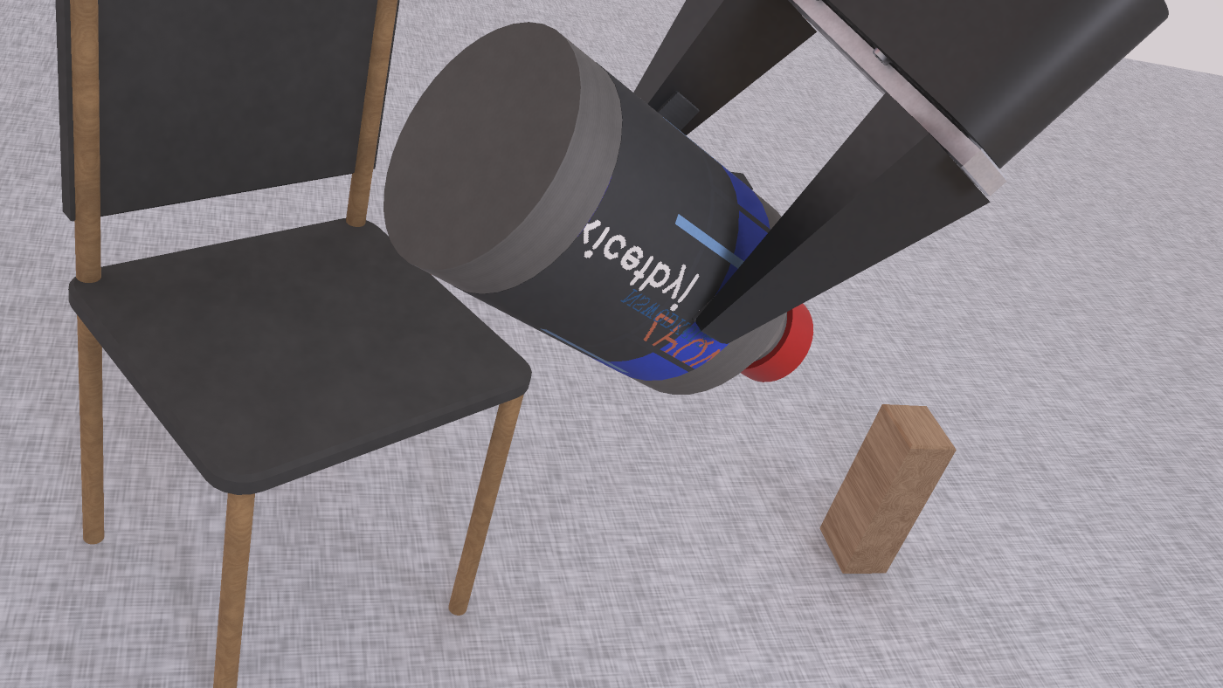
depth to the bottle near <581, 213> (m)	0.251
the surface at <357, 284> depth (m)	1.489
true distance the bottle near <581, 213> to the surface at <575, 134> (m)	0.018
